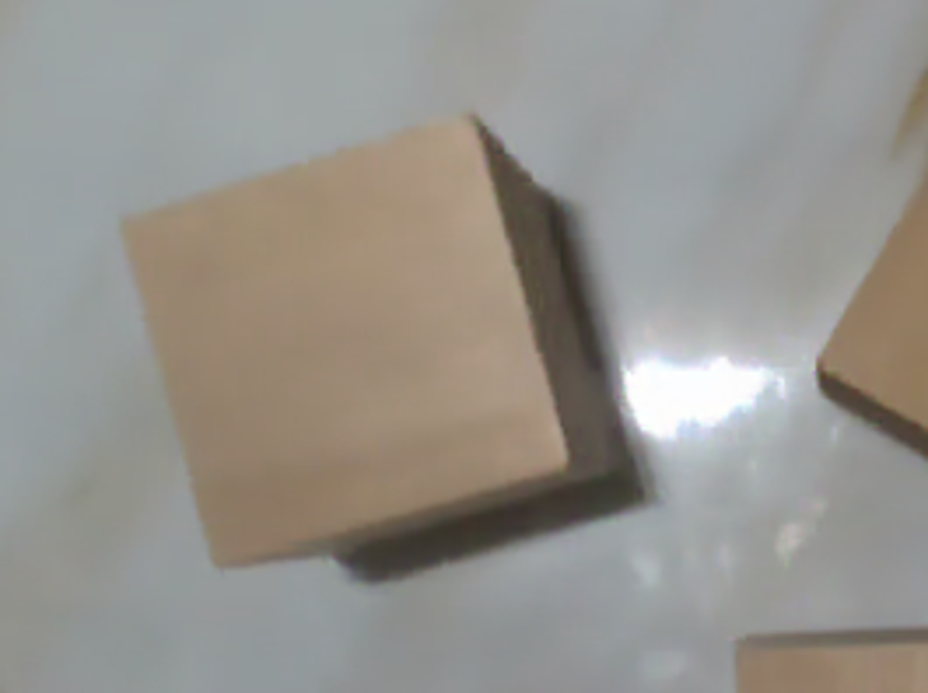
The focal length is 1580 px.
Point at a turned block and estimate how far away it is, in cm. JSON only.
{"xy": [348, 281], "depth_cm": 25.2}
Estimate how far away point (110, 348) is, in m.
0.32
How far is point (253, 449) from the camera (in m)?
0.25
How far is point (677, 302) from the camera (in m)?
0.31
